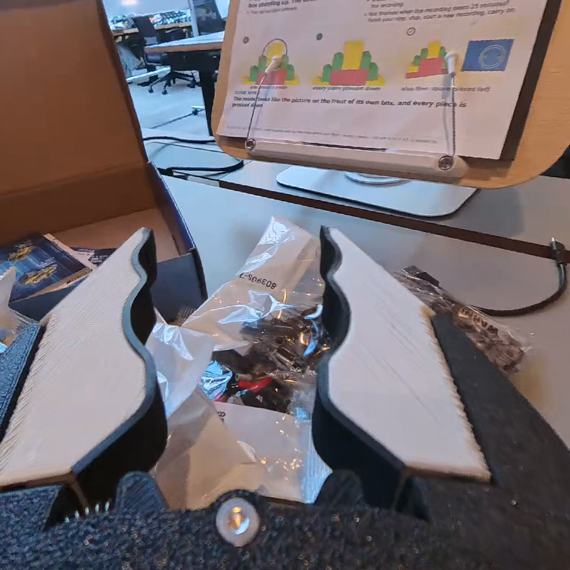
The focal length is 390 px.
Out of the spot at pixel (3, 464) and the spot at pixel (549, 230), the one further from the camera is the spot at pixel (549, 230).
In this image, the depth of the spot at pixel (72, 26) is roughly 41.1 centimeters.
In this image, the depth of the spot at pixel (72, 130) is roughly 41.7 centimeters.
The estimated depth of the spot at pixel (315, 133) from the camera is 38.7 centimeters.
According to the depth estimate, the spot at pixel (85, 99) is 42.0 centimeters from the camera.
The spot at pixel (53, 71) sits 40.8 centimeters from the camera.
